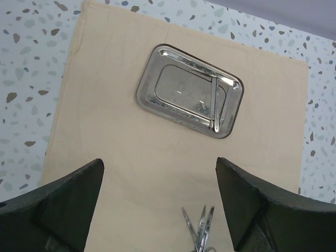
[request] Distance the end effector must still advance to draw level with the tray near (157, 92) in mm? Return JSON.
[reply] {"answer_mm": 293}
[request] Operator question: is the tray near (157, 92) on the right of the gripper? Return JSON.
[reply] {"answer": false}
